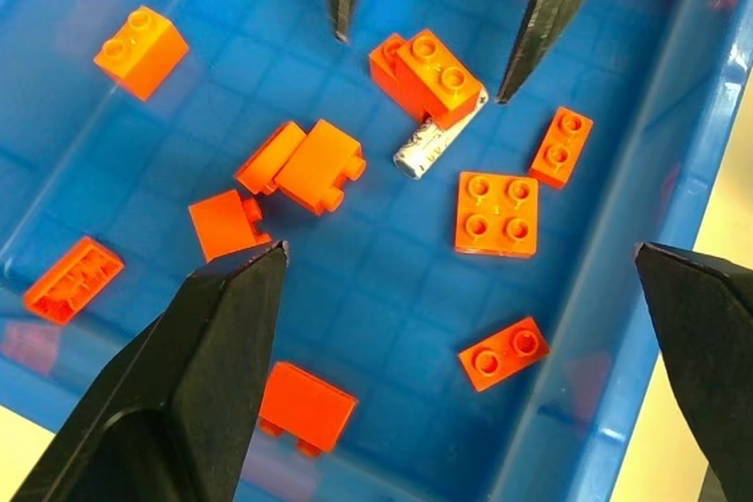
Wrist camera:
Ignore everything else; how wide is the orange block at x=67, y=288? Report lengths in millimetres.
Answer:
Best guess: 18 millimetres.
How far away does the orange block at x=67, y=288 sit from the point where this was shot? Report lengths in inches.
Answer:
Depth: 7.5 inches.
